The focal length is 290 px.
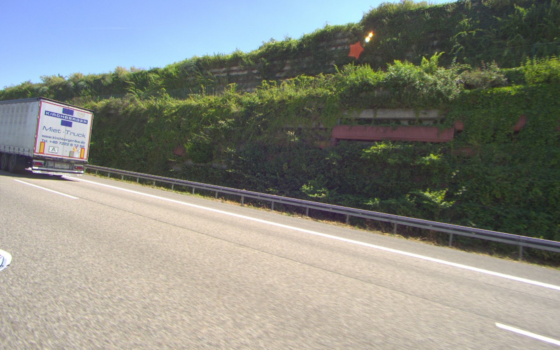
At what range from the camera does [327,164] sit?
1608cm

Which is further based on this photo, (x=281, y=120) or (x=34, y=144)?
(x=281, y=120)

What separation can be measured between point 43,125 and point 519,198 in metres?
21.8

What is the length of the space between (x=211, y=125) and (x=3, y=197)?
1403cm

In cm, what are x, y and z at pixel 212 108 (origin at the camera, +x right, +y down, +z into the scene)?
(-557, -584, 2342)

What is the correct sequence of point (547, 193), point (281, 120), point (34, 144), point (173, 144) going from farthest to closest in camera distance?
1. point (173, 144)
2. point (281, 120)
3. point (34, 144)
4. point (547, 193)

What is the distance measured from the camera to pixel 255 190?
58.6ft

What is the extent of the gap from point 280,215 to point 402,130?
25.6ft

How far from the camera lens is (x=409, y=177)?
46.1 ft

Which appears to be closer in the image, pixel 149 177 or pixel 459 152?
pixel 459 152

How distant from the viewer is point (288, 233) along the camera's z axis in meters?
8.77

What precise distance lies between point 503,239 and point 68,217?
1282cm

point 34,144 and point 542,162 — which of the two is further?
point 34,144

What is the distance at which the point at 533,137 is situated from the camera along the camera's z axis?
1219 cm

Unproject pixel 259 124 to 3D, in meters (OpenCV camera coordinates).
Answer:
(-1.50, -3.83, 19.49)

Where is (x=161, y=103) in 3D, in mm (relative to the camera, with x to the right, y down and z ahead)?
(-10980, -7007, 26360)

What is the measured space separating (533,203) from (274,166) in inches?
496

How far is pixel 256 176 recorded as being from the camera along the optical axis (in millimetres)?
18446

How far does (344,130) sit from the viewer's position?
16.7 meters

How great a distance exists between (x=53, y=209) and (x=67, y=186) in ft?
23.1

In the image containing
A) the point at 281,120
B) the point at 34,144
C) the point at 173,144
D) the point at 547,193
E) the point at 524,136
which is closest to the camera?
the point at 547,193

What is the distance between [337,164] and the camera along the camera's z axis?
15.3 metres

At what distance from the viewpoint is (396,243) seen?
945 centimetres
